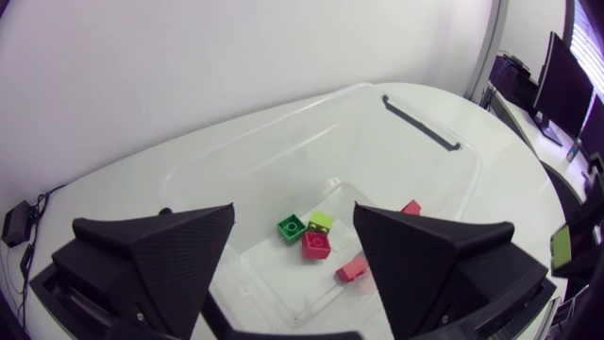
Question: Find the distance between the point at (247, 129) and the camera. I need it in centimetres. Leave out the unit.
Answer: 47.2

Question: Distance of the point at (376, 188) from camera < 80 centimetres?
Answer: yes

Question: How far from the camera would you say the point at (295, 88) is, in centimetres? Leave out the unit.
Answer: 54.3

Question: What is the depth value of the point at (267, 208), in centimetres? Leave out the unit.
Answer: 25.8

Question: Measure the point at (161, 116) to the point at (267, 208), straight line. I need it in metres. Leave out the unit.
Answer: 0.343

